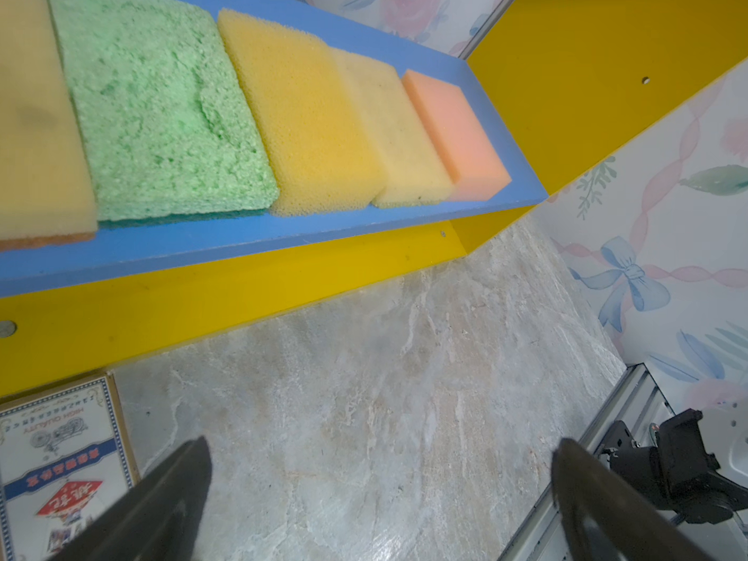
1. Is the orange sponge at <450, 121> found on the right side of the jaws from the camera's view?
yep
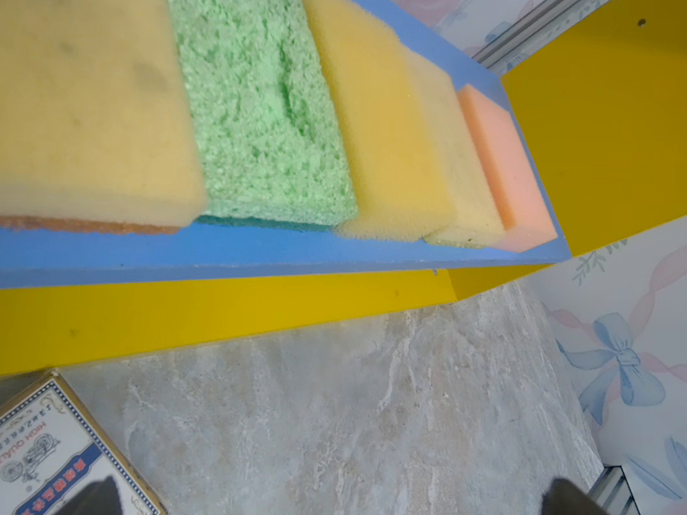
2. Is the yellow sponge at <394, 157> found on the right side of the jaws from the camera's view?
yep
